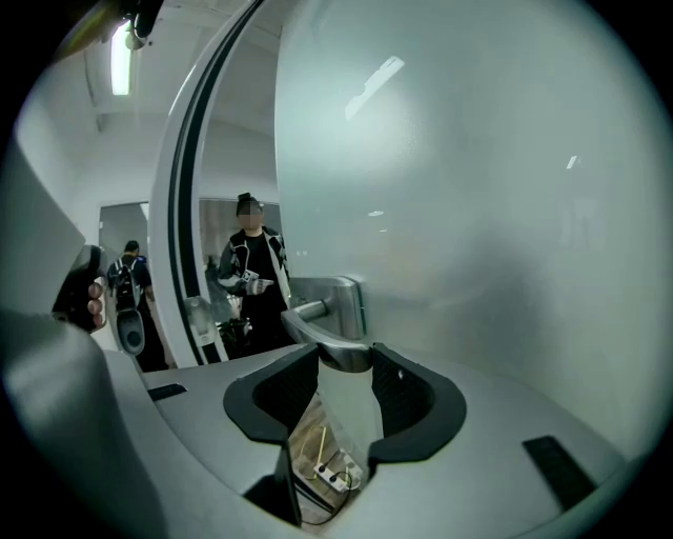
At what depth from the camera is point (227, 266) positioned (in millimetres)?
842
